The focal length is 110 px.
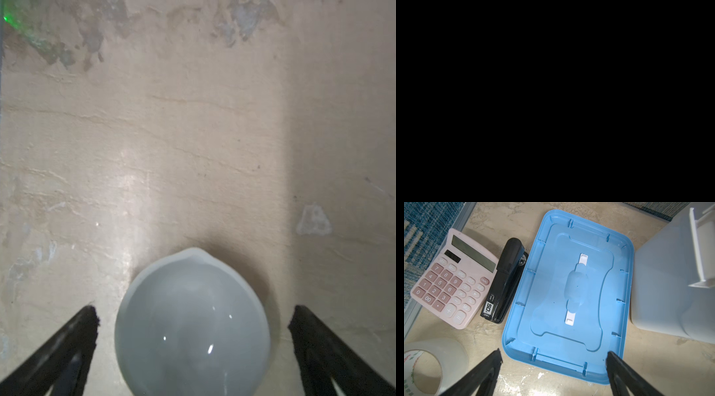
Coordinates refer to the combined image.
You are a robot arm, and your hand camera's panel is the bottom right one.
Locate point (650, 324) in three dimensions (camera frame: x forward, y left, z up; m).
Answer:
(0.213, -0.190, -0.054)

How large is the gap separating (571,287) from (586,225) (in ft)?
0.543

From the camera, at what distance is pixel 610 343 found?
239mm

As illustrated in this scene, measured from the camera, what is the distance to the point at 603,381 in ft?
0.708

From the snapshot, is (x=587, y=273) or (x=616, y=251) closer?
(x=587, y=273)

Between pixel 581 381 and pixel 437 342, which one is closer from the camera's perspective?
pixel 437 342

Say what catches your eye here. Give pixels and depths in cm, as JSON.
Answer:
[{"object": "ribbed blue lid", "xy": [568, 296], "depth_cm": 24.6}]

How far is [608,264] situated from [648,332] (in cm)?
18.2

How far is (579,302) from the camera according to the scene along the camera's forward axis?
246mm

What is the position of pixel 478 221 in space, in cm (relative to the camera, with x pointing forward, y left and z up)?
(25.9, 17.9, 16.5)

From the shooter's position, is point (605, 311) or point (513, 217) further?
point (513, 217)

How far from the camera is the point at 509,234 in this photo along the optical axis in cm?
26.3

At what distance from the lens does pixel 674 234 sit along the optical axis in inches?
7.30

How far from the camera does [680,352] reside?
0.263 meters

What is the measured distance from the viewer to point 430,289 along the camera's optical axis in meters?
0.201

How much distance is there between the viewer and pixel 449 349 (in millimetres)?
180

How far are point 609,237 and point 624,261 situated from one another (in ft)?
0.232

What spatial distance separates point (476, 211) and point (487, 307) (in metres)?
0.238
